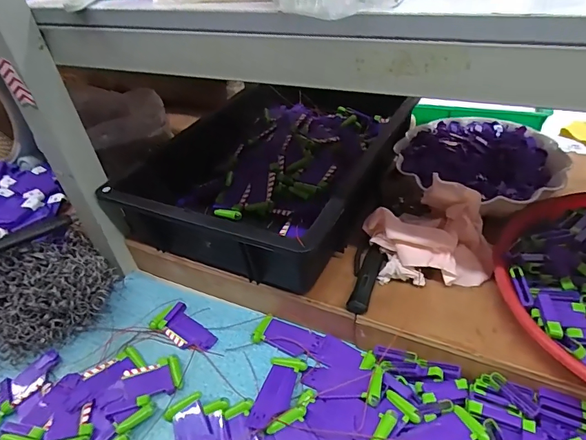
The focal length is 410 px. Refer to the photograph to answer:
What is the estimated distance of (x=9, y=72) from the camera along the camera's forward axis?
42.1 cm

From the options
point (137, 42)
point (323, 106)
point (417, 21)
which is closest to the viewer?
point (417, 21)

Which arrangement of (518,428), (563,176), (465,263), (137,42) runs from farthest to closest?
1. (563,176)
2. (465,263)
3. (137,42)
4. (518,428)

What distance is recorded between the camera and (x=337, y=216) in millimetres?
438

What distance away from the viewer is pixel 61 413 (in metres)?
0.44

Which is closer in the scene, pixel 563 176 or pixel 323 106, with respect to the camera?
pixel 563 176

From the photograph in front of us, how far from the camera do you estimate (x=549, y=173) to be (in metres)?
0.55

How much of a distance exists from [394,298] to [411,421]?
0.13 m

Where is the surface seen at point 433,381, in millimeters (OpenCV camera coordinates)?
(145, 166, 421)

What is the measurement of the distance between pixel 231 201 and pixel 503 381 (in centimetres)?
40.5

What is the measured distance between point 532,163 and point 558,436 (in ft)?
1.15

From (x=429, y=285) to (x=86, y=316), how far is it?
438 millimetres

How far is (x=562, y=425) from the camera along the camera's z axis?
1.218 ft

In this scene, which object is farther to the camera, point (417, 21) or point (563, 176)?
point (563, 176)

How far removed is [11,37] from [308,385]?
0.47 metres

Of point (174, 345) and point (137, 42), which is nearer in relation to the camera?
point (137, 42)

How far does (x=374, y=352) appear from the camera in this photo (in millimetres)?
458

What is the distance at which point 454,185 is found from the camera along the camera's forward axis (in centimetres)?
49.6

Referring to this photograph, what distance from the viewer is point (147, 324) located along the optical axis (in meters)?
0.53

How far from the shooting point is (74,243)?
61.5 centimetres

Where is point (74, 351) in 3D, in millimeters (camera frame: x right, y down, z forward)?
(-278, 167, 520)

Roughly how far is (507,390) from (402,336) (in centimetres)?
10.5

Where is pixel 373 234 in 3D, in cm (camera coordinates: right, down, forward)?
(9.7, 1.7, 49.3)
